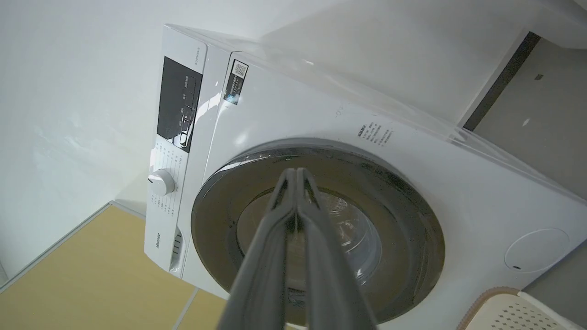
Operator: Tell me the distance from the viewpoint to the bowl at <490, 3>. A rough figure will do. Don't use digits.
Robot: No bowl visible.
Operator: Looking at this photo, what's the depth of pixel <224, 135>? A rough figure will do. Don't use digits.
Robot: Sixteen inches.
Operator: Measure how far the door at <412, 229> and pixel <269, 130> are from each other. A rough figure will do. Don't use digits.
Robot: Twelve inches.
